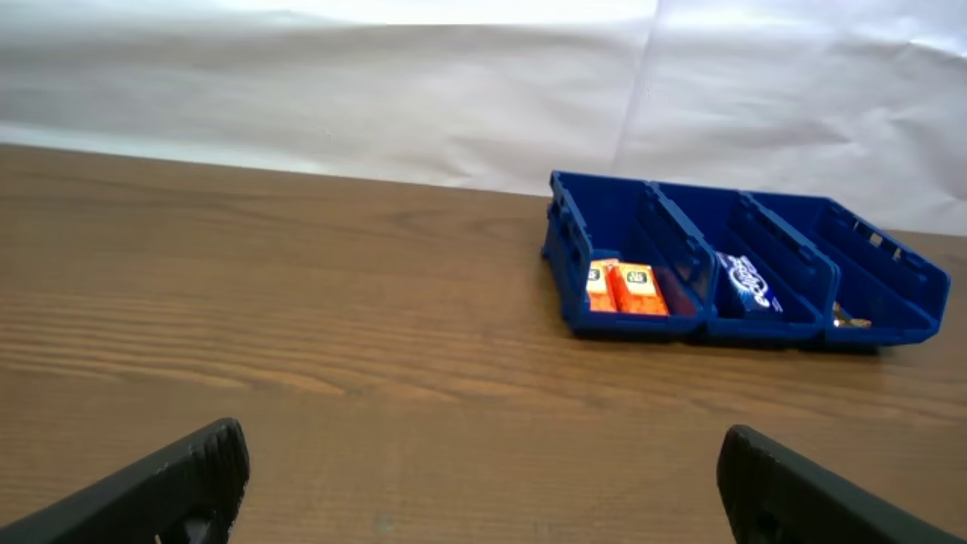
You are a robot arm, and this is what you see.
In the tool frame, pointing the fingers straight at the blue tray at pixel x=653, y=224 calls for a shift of 14.3 cm to the right and 8.7 cm down.
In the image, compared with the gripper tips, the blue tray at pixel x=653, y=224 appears higher.
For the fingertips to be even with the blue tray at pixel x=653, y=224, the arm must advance 36.2 cm.
